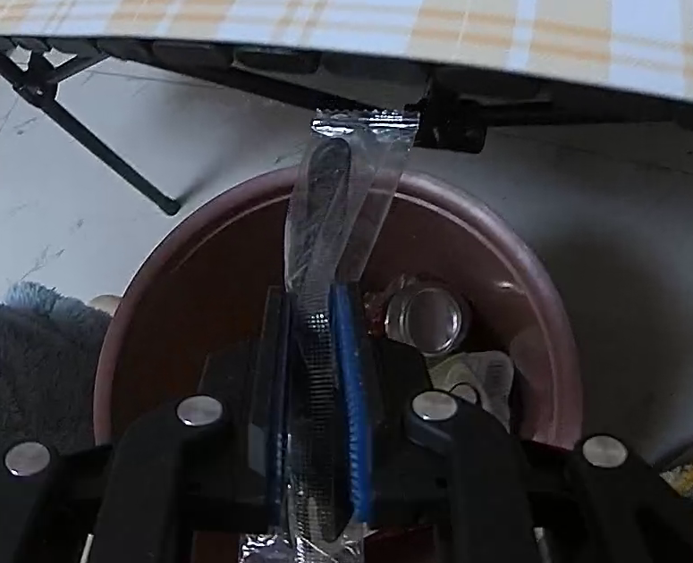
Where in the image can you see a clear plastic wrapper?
[346,187]

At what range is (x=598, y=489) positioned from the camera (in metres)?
0.07

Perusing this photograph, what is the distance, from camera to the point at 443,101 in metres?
0.31

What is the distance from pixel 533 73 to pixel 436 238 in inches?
8.03

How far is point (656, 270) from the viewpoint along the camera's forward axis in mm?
540

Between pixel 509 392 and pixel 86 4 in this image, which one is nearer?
pixel 86 4

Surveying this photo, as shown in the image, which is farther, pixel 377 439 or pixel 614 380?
pixel 614 380

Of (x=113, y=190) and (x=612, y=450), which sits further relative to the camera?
(x=113, y=190)

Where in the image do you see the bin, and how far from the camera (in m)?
[167, 303], 0.325 m

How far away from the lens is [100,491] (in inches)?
2.86

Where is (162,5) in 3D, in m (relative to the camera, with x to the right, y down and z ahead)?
(-0.059, -0.086, 0.152)

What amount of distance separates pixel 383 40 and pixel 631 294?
520mm

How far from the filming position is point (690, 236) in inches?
21.05

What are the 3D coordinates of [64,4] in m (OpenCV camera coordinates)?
(-0.108, -0.102, 0.170)

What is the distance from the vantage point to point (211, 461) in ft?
0.25

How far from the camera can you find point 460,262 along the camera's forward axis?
32.4 centimetres

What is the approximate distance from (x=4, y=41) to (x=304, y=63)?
5.82 inches

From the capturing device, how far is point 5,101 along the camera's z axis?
924 millimetres
